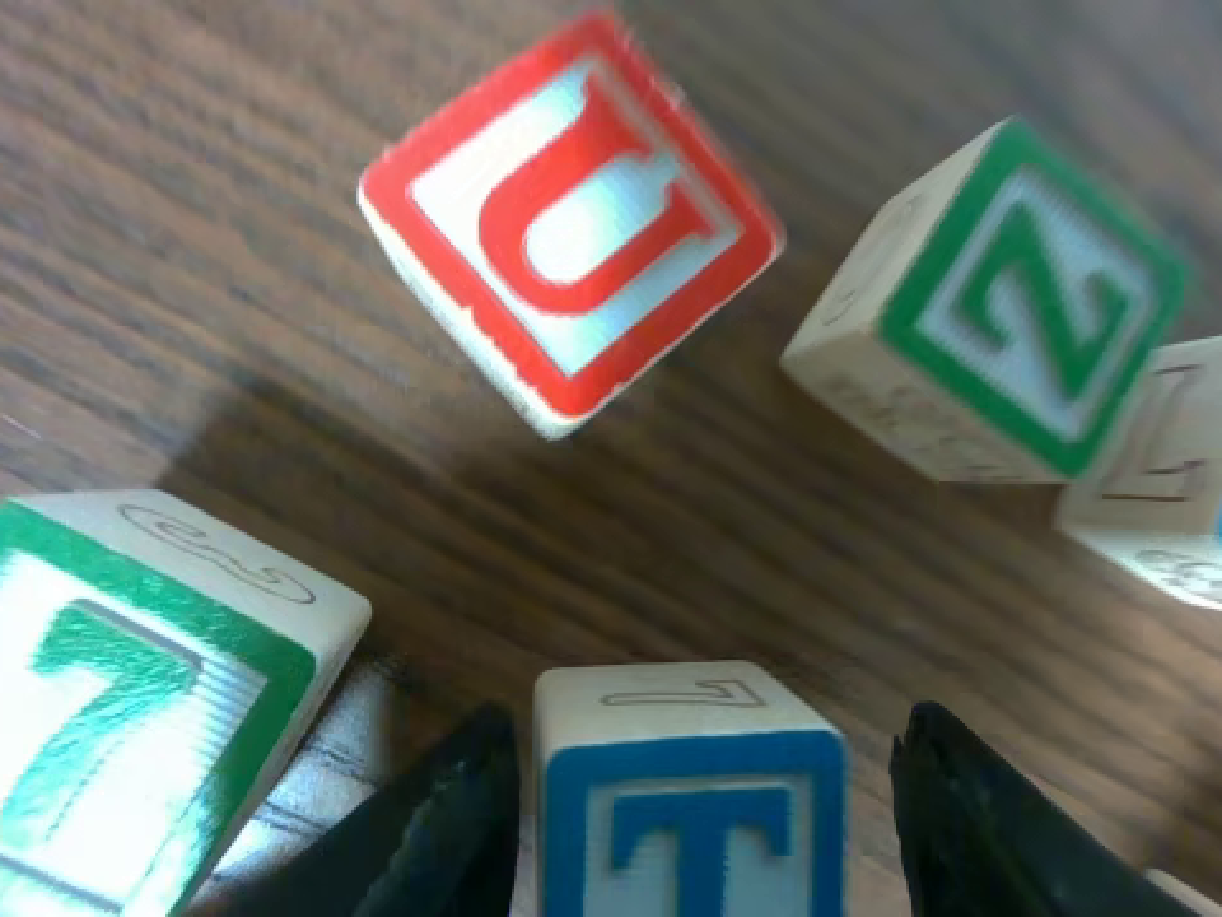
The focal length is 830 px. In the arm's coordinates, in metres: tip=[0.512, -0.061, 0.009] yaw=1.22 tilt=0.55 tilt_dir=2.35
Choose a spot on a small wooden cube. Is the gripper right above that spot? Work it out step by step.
Small wooden cube: at (691, 762)
Going straight down, the gripper lands at: (692, 752)
Offset right in the picture ~ -0.004 m
Offset up in the picture ~ 0.004 m
Picture right, in the arm's axes = (cos(yaw), sin(yaw)) = (cos(1.22), sin(1.22)) = (0.344, 0.939)
Picture up, in the arm's axes = (-sin(yaw), cos(yaw)) = (-0.939, 0.344)
Move = offset right * picture right + offset up * picture up = -0.004 * (0.344, 0.939) + 0.004 * (-0.939, 0.344) = (-0.005, -0.002) m
Goal = tip + move = (0.512, -0.061) + (-0.005, -0.002) = (0.507, -0.063) m
Distance to move = sqrt((-0.005)**2 + (-0.002)**2) = 0.005 m
Lined up (within 0.02 m)? 0.005 < 0.02, so yes
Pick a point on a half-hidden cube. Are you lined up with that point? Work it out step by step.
Half-hidden cube: at (120, 648)
Going straight down, the gripper lands at: (692, 752)
Offset right in the picture ~ -0.053 m
Offset up in the picture ~ 0.017 m
Picture right, in the arm's axes = (cos(yaw), sin(yaw)) = (cos(1.22), sin(1.22)) = (0.344, 0.939)
Picture up, in the arm's axes = (-sin(yaw), cos(yaw)) = (-0.939, 0.344)
Move = offset right * picture right + offset up * picture up = -0.053 * (0.344, 0.939) + 0.017 * (-0.939, 0.344) = (-0.034, -0.044) m
Goal = tip + move = (0.512, -0.061) + (-0.034, -0.044) = (0.478, -0.105) m
Distance to move = sqrt((-0.034)**2 + (-0.044)**2) = 0.056 m
Lined up (within 0.02 m)? 0.056 >= 0.02, so no
